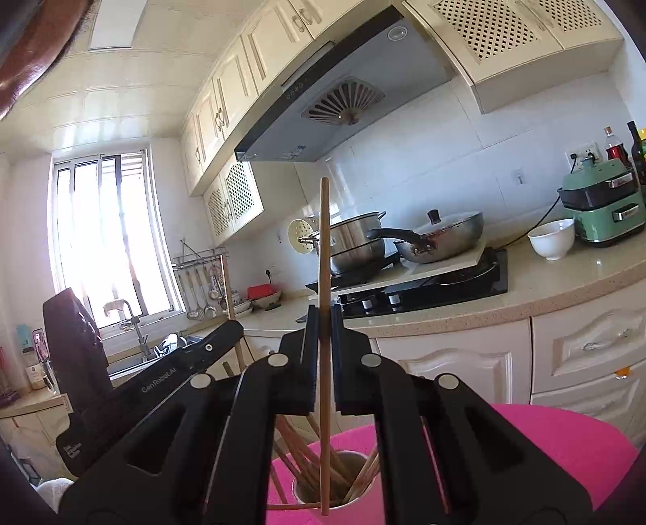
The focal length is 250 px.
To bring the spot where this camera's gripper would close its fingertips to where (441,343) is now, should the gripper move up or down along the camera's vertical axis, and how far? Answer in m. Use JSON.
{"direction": "down", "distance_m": 0.184}

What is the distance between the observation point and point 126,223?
141.2cm

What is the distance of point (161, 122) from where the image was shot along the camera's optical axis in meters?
1.451

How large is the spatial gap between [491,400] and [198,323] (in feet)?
5.612

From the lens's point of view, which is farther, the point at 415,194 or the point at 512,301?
the point at 415,194

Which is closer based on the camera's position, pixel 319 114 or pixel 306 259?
pixel 319 114

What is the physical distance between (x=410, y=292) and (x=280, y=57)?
105.0cm

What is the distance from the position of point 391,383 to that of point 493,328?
0.494m

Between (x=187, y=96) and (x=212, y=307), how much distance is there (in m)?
1.551

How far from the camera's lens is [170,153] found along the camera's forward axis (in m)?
1.661

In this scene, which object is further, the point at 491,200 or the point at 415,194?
the point at 415,194

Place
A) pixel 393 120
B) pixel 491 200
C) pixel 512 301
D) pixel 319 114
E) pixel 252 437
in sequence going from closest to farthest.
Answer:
pixel 252 437 → pixel 512 301 → pixel 491 200 → pixel 319 114 → pixel 393 120

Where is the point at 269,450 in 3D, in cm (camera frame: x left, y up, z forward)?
(1.4, -5.1, 4.7)

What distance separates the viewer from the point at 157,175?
1.565 metres

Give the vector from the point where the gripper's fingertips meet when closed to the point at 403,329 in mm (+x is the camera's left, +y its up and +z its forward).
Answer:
(-187, -158, 429)

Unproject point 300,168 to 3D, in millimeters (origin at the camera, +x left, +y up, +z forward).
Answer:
(152, 494, 1481)

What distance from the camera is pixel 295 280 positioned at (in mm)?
1736

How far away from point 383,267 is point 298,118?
0.667 metres

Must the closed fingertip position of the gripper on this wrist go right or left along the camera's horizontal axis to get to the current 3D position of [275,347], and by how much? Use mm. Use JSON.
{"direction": "left", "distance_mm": 210}

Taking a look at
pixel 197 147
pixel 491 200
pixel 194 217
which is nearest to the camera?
pixel 491 200

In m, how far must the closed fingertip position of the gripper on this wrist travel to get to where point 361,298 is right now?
0.801

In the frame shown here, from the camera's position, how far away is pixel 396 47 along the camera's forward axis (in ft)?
1.813

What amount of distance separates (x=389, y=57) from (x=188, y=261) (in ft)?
5.593

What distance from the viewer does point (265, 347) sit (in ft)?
3.457

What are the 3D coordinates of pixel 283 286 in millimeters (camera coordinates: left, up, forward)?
(313, -282, 1845)

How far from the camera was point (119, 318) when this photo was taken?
3.934 ft

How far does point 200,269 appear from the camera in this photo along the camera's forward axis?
65.06 inches
